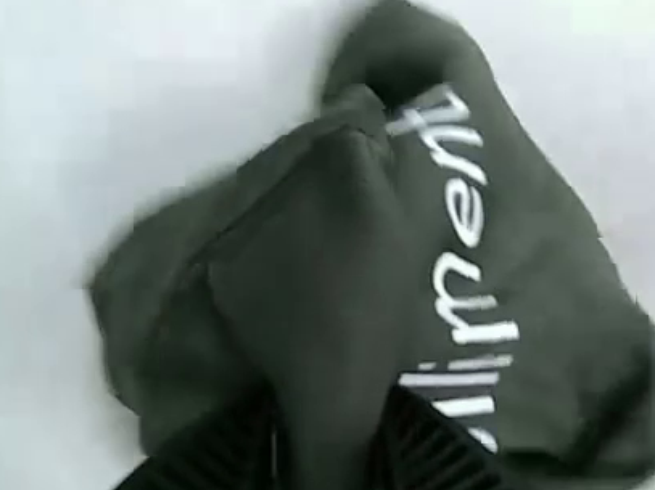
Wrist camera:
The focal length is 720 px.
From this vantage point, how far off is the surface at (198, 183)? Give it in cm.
28.6 cm
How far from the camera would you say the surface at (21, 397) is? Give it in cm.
30.5 cm
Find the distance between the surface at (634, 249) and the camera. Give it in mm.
260 mm
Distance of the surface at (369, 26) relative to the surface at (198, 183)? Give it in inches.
3.4 in
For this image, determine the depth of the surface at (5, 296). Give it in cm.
30.3 cm
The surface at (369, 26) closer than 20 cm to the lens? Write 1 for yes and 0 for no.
0
